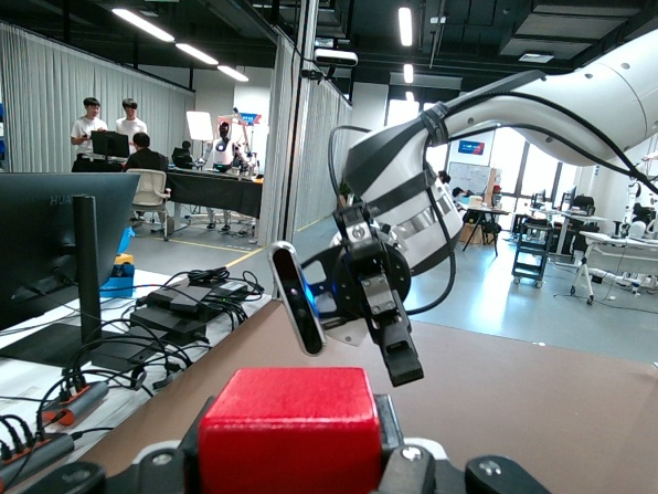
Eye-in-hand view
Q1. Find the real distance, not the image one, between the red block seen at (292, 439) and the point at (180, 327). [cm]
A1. approx. 99.9 centimeters

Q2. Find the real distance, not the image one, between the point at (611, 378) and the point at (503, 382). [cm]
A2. approx. 34.7 centimeters

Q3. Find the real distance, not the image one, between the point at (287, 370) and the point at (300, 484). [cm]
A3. approx. 4.6 centimeters

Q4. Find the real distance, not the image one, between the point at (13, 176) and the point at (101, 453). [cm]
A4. approx. 49.4 centimeters

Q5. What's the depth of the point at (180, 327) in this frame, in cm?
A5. approx. 103.7 centimeters

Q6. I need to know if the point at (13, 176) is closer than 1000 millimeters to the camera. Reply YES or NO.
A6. YES

